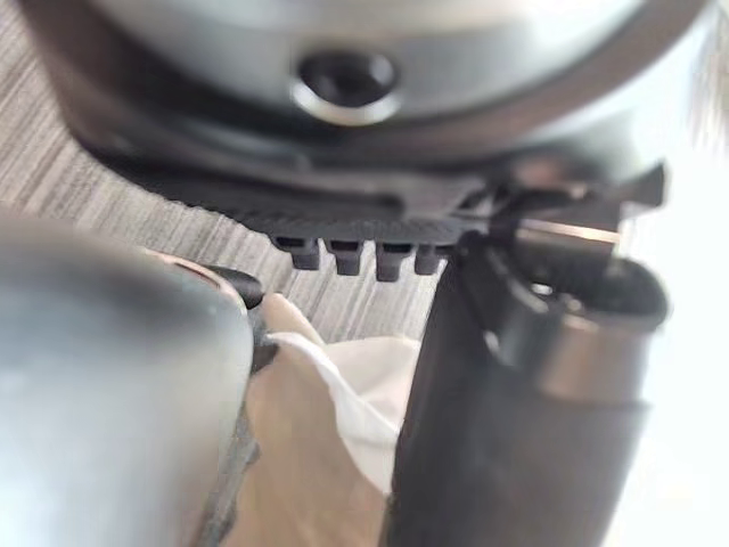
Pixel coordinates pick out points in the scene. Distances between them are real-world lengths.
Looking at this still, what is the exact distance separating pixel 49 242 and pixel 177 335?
3.3 cm

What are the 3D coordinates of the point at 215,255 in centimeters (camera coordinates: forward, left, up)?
(54.2, 26.5, 5.4)

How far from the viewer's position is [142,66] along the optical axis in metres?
0.042

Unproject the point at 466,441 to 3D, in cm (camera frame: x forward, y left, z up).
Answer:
(4.9, -1.3, -2.2)

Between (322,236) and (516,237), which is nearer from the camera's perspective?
(516,237)

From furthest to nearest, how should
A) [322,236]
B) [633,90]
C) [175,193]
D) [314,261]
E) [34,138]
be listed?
1. [34,138]
2. [314,261]
3. [322,236]
4. [175,193]
5. [633,90]

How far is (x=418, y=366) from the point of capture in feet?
0.197

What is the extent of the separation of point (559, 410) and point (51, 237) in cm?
10.7

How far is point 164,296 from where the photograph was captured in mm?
85

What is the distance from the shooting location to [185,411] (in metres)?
0.081

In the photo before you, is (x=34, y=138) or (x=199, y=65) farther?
(x=34, y=138)

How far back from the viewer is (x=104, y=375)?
65 mm

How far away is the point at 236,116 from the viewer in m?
0.046

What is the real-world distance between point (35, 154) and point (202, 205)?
596mm

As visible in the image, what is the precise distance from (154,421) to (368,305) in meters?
0.500

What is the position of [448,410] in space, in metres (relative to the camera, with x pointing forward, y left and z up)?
(0.052, -0.010, -0.019)

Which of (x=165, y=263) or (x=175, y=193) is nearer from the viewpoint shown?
(x=175, y=193)

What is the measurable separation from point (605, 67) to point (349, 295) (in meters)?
0.541

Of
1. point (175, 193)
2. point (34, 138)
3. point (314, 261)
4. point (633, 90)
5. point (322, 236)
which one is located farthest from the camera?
point (34, 138)

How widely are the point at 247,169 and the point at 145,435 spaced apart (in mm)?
59

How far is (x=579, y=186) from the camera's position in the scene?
4.8 centimetres

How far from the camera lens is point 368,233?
0.077m

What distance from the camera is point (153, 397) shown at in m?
0.073
